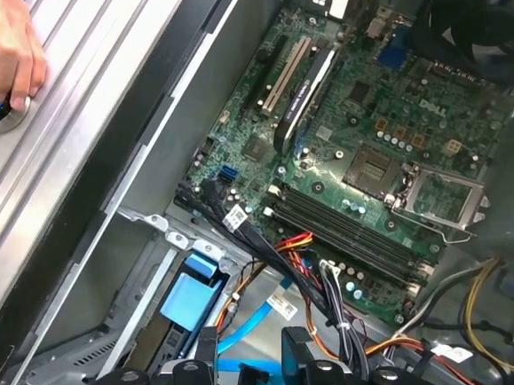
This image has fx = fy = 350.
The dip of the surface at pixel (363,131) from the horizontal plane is 1 deg.
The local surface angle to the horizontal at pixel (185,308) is 7 deg.
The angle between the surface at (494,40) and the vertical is 2 deg.
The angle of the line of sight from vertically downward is 11 deg.
